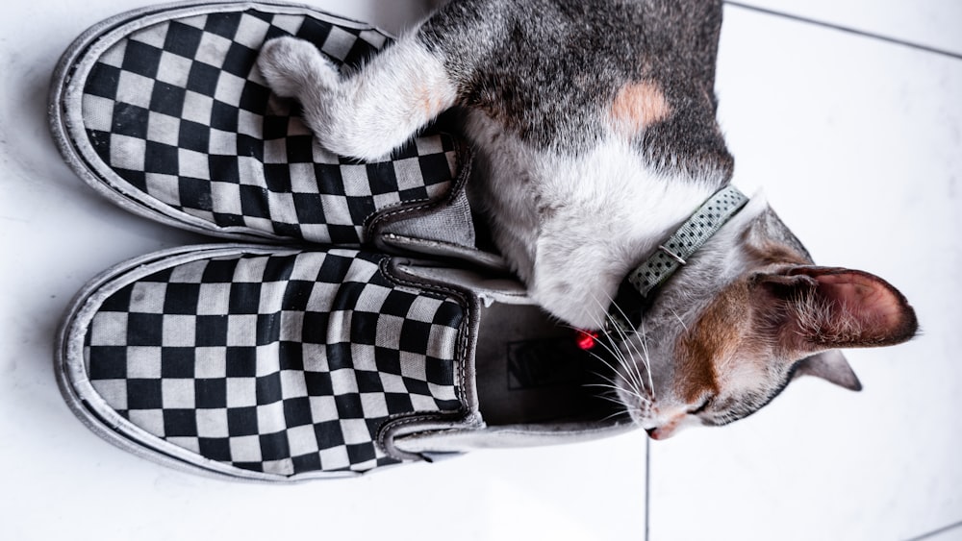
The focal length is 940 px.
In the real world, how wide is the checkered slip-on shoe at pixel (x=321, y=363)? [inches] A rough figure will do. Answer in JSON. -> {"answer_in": 4}
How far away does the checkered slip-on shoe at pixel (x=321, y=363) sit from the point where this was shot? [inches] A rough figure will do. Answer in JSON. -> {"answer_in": 17}
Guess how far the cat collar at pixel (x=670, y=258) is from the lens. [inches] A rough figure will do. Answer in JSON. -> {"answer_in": 16}
